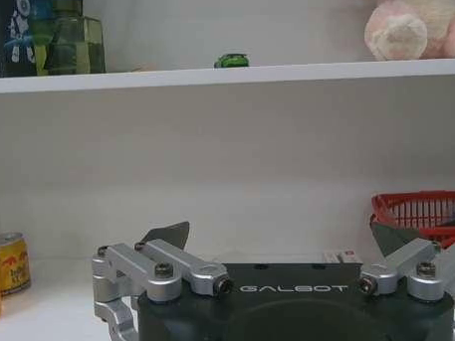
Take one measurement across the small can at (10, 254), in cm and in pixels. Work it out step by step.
Real span ~ 9.7 cm
Edges: (8, 233), (16, 292)
Span in the image = sqrt((16 - 8)**2 + (292 - 233)**2) = 60 px
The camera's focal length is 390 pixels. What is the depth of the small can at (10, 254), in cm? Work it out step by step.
Depth = focal length * real span / span in the image = 390 * 9.7 / 60 = 63.0 cm
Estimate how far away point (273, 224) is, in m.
0.74
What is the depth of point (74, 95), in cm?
72.4
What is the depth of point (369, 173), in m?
0.72
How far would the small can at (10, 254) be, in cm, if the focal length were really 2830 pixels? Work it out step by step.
Depth = focal length * real span / span in the image = 2830 * 9.7 / 60 = 457.5 cm
